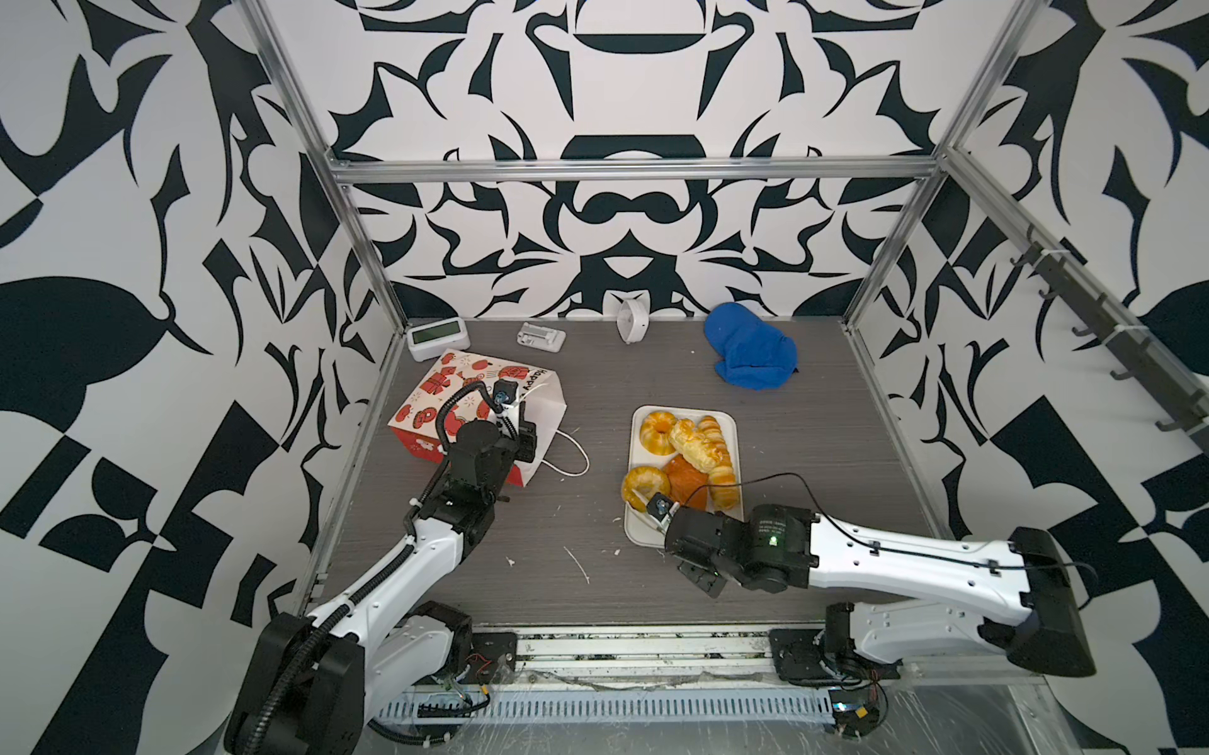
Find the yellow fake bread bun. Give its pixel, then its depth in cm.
(658, 430), 97.9 cm
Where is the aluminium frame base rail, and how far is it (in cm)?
(588, 677), 74.1 cm
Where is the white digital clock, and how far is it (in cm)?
(429, 340), 112.2 cm
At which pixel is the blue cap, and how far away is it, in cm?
(756, 355), 114.1 cm
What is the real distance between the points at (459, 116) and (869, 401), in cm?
106.0
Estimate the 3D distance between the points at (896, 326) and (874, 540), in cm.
78.2
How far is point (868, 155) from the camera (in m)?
0.950
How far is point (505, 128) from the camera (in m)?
0.895
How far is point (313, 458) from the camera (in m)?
0.915
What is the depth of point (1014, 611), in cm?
41.4
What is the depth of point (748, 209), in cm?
105.0
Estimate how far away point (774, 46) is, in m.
0.802
